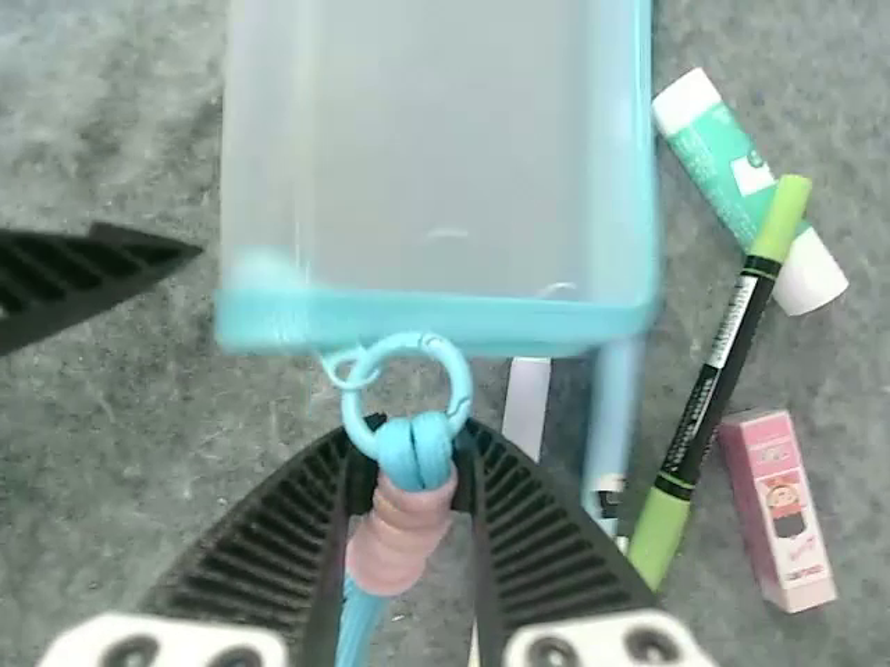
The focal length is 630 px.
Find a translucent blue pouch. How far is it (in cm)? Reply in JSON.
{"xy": [433, 154], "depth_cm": 19.6}
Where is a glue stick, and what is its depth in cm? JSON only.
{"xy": [737, 173], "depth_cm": 18.9}
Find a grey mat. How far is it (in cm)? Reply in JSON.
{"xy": [84, 113], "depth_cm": 18.9}
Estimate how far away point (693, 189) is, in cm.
20.6
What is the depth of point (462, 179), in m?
0.196
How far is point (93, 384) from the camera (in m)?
0.185
